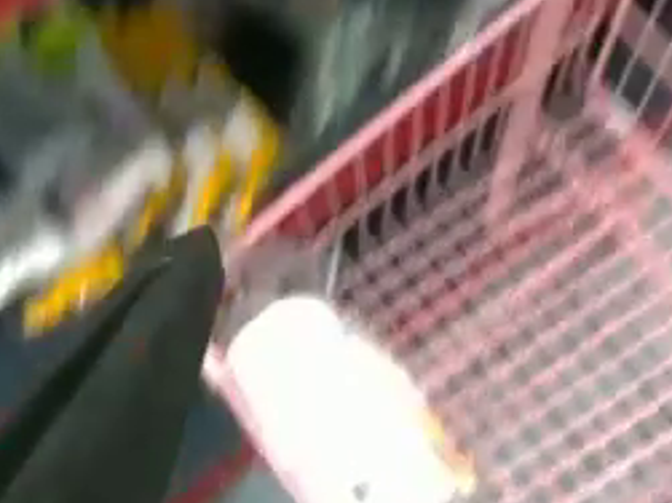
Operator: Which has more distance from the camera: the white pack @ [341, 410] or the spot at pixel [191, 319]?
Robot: That's the white pack @ [341, 410].
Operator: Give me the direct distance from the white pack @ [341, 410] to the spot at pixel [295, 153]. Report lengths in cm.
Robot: Roughly 37.6 centimetres.
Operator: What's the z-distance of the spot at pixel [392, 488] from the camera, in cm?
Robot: I'd say 52.3 centimetres.
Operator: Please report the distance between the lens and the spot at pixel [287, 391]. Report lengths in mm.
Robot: About 555 millimetres.
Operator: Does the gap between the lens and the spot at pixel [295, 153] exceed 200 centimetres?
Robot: no
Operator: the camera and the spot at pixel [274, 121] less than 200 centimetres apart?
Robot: yes
